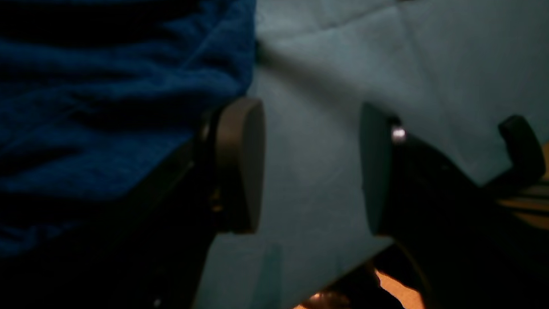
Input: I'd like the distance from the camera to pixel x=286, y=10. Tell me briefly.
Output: Its depth is about 0.219 metres.
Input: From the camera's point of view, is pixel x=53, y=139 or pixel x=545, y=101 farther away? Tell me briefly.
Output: Farther: pixel x=545, y=101
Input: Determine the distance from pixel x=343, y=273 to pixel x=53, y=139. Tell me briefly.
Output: About 0.197 metres, straight-line.
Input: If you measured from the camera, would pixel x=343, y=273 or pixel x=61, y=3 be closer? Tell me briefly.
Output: The nearer one is pixel x=61, y=3.
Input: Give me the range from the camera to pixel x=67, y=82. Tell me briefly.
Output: I'd estimate 0.186 metres.
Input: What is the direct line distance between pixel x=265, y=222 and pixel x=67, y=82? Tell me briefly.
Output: The distance is about 0.142 metres.
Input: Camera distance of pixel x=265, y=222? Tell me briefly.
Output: Its depth is about 0.213 metres.
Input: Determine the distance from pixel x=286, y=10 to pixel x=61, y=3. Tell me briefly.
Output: About 0.133 metres.
